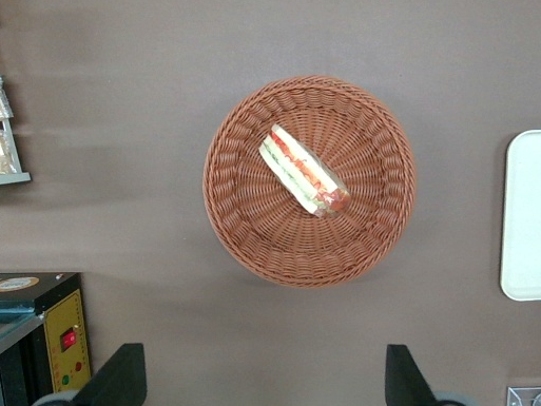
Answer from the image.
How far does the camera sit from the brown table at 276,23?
58.5cm, roughly.

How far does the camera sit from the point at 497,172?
59.4cm, roughly.

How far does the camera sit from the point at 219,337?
66.6cm, roughly.

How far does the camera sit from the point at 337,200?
49.1cm, roughly.

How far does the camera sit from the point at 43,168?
64.2cm, roughly.

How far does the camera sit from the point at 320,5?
57.7cm, roughly.

